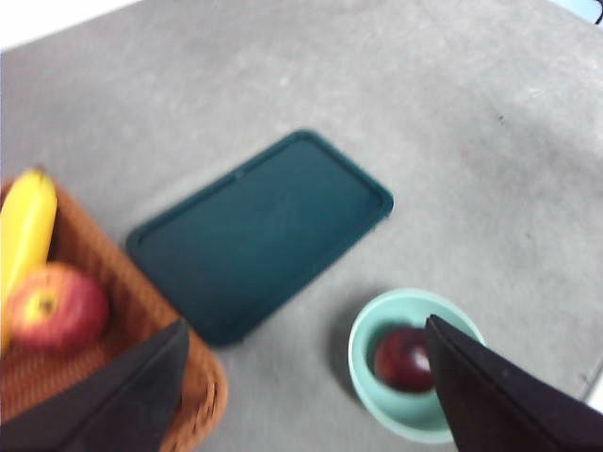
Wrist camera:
With col = int(2 * x / width), which index would the basket at x=142, y=312 get, column 0 or column 1? column 0
Sliding the basket at x=142, y=312 straight sideways out of the frame, which way is the longer trip, left or right? right
